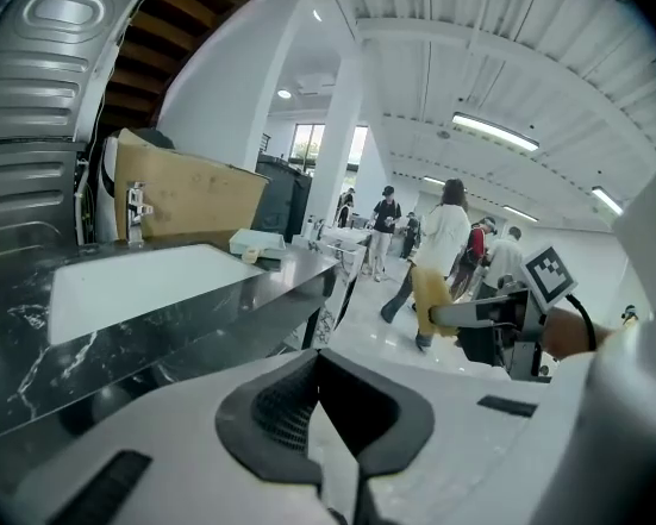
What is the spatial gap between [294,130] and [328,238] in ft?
14.77

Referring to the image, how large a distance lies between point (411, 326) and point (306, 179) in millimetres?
2107

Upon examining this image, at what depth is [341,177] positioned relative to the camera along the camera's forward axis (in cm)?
169.3

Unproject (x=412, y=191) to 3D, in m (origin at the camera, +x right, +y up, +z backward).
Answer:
(2.434, 2.030, -4.755)

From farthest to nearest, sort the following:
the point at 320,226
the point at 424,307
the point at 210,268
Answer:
the point at 320,226 > the point at 210,268 > the point at 424,307

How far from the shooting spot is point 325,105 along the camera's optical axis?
3299 millimetres

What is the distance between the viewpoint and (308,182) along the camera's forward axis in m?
1.81

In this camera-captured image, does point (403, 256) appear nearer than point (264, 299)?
No

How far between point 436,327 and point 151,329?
0.37 m

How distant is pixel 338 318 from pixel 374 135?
340.6cm

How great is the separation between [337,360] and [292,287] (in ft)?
1.00

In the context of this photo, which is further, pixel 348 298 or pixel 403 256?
pixel 403 256

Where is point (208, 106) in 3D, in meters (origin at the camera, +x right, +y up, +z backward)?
(-0.881, 1.201, -0.939)

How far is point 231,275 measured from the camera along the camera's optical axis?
1.206 feet

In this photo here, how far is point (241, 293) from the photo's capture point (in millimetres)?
306

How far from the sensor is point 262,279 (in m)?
0.38

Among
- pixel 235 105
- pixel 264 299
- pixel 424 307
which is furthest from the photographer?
pixel 235 105

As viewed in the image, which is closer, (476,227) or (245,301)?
(245,301)

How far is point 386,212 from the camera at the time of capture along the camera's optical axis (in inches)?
118.90

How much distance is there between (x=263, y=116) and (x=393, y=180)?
15.980ft

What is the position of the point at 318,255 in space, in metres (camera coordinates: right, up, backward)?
(-0.036, 0.027, -0.685)

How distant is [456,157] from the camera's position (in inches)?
129.30

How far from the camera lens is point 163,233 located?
480 mm
